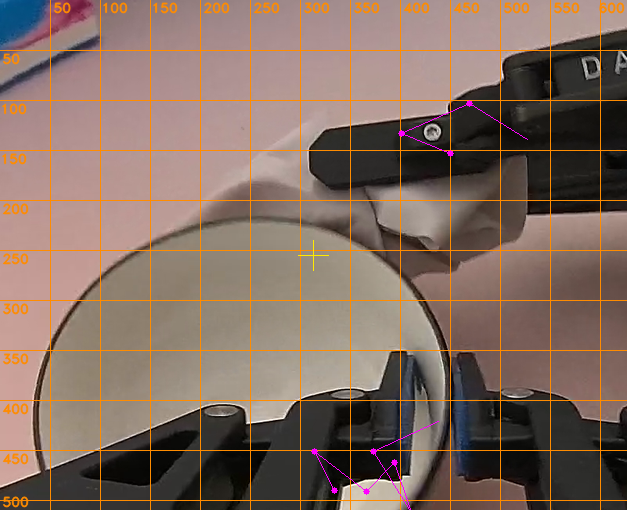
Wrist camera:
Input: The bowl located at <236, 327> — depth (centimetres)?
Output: ~17.1 centimeters.
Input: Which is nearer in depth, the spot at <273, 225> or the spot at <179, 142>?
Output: The spot at <273, 225>.
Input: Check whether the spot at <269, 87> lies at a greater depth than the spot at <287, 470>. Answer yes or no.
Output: Yes.
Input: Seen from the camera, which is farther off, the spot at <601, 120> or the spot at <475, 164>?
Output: The spot at <475, 164>.
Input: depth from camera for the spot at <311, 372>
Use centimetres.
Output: ~16.7 centimeters.
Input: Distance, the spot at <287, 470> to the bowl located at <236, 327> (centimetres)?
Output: ~9.5 centimeters.
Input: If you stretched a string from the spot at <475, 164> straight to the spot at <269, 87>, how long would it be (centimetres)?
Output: ~19.1 centimeters.
